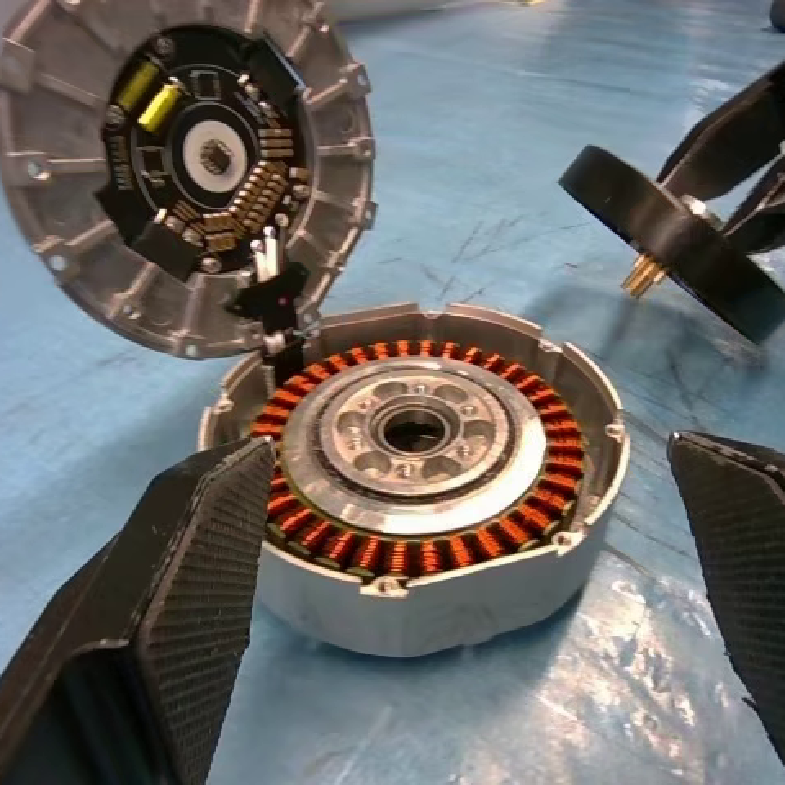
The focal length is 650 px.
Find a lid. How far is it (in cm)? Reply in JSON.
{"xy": [185, 139], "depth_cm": 13.3}
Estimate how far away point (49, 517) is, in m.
0.155
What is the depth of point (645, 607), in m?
0.137
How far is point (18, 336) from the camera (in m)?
0.213
